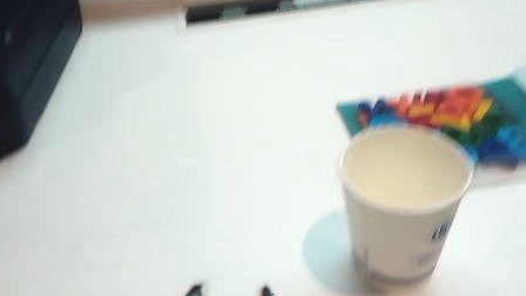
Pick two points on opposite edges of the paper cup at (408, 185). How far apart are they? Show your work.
True size: about 9.2 cm
Endpoints: (398, 126), (424, 276)
Apparent size = sqrt((424 - 398)^2 + (276 - 126)^2) = 152 px
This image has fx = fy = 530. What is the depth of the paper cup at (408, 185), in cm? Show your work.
Distance = focal length * true size / apparent size = 530 * 9.2 / 152 = 32.1 cm
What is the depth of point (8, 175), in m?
0.44
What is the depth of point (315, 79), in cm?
54.1
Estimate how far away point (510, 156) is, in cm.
41.9
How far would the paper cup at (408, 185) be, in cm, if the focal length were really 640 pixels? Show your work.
Distance = focal length * true size / apparent size = 640 * 9.2 / 152 = 38.7 cm
